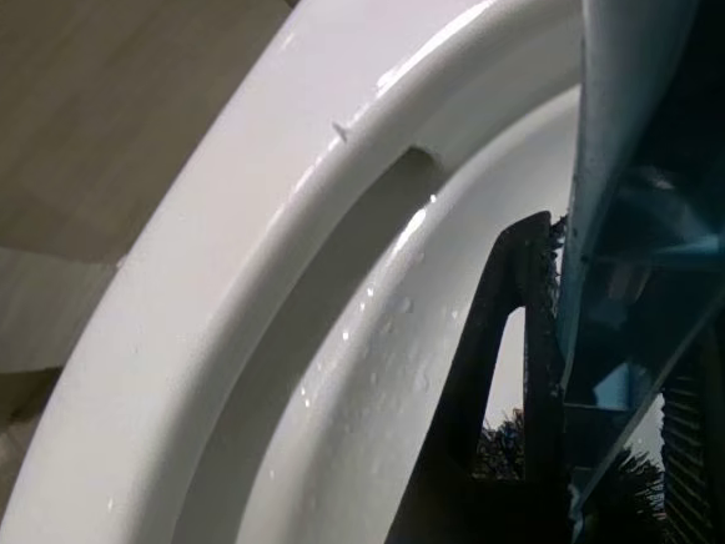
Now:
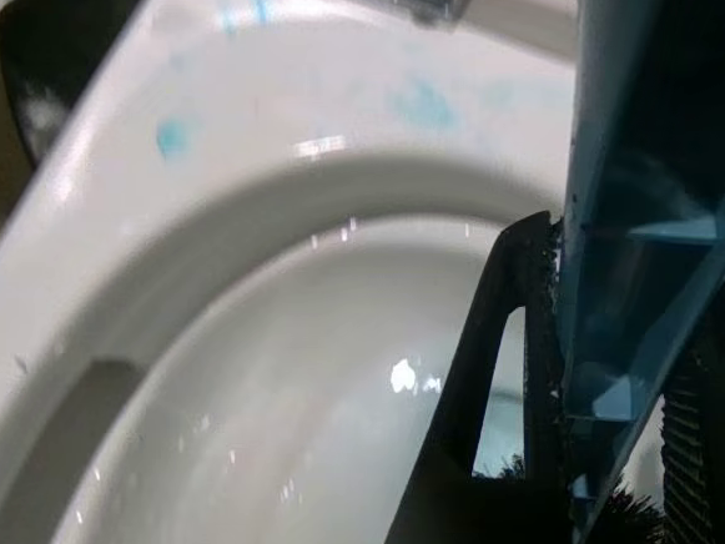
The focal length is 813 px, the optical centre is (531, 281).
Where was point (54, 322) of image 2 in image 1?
[384, 90]
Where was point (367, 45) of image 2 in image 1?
out of view
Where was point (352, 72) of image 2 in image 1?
out of view
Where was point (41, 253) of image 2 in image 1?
out of view
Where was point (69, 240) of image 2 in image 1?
out of view
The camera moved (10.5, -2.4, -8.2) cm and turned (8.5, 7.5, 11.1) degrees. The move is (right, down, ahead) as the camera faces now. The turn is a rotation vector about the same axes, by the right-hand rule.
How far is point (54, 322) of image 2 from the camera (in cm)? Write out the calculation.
In image 1: (384, 90)
Lens distortion: small
With the camera's turn undone = (384, 90) rotated by (-8.5, -7.5, -11.1) degrees = (252, 251)
Disparity in x = 252 - 54 = 198 px
Pixels from centre = 252 - 531 = -279 px
Depth = (focal length * move right - pixels from centre * move ahead) / disparity = (813 * 10.5 - (-279) * (-8.2)) / 198 = (8536.5 - 2287.8) / 198 = 6248.7 / 198 = 31.6 cm
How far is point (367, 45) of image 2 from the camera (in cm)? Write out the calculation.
In image 1: out of view, so can't triangulate
Depth ≈ 33.7 cm
